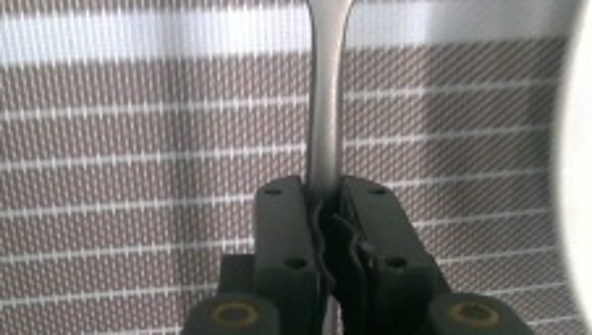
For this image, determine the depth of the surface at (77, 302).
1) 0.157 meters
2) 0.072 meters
1

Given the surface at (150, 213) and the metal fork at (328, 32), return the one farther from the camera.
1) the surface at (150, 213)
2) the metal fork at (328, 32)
1

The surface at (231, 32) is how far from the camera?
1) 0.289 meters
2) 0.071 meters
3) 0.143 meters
3

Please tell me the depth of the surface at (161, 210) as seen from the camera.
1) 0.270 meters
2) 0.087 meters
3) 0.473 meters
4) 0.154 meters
4

